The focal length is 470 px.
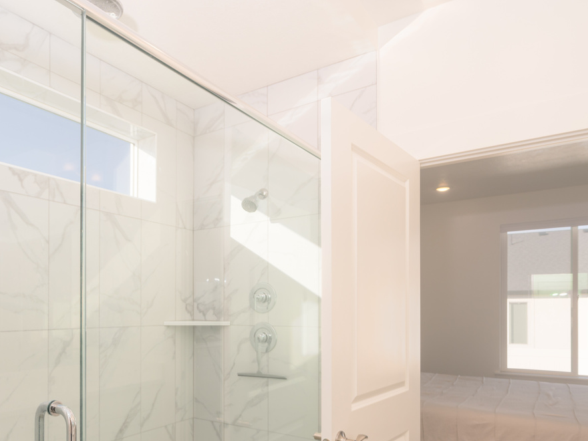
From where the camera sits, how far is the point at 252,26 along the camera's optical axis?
2.36 m

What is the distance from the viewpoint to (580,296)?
5.91 metres

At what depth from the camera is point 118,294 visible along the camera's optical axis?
3.79 feet

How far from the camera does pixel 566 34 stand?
7.32ft

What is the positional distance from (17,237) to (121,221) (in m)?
0.47

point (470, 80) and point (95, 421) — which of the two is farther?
point (470, 80)

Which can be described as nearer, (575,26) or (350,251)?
(350,251)

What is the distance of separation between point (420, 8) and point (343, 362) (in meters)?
1.72

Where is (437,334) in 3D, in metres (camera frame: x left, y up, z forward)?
(-1.67, -1.51, 6.27)

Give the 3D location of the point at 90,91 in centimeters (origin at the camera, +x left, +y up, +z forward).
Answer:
(53, 32, 116)

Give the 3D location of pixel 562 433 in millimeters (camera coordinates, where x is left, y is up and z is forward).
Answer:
(-1531, -1323, 3061)

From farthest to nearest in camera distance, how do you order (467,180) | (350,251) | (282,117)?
1. (467,180)
2. (282,117)
3. (350,251)

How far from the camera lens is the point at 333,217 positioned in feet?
5.02

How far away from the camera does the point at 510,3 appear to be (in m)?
2.34

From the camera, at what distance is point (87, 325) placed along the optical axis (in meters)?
1.07

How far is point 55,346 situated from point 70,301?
0.17 meters

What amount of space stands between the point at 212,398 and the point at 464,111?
1.63 meters

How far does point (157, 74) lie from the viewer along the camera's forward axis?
1357 millimetres

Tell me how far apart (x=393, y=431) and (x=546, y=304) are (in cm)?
478

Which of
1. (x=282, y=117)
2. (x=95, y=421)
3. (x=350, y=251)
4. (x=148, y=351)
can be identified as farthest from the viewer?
(x=282, y=117)

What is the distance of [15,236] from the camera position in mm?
1380

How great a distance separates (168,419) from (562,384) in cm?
435

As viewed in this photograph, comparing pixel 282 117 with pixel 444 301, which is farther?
pixel 444 301
